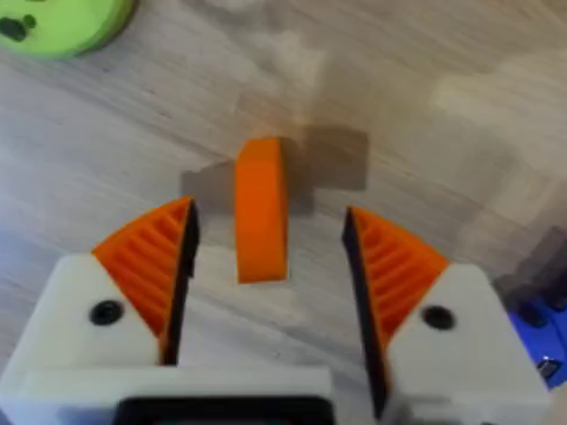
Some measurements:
Estimate the camera's range to pixel (99, 191). (Unit: inches)
10.0 in
Please tell me the depth of pixel (444, 106) as seen from the camera. (Unit: inches)
9.3 in
How far is pixel (88, 163) from me, looking through this camera, in inches?
9.8 in
Checking: how far is pixel (274, 274) from my camera right now, in inches?
6.8 in
So how far away from us is pixel (441, 79) in this picture, in inches?
9.1 in
I'd like the distance from the camera to pixel (555, 378). (Unit: inches)
9.6 in
